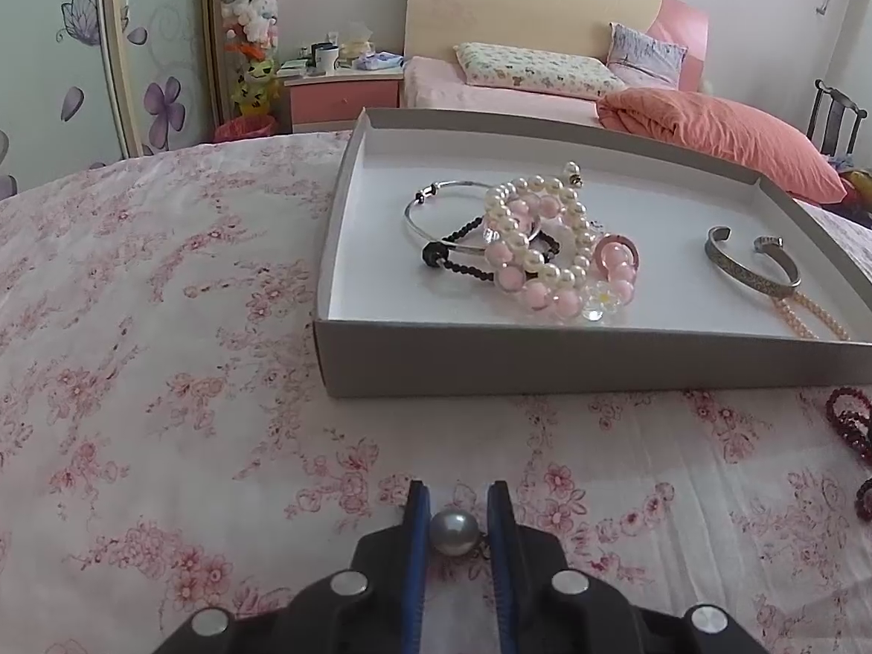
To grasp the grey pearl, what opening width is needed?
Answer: 1.4 cm
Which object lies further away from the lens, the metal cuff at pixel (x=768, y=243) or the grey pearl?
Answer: The metal cuff
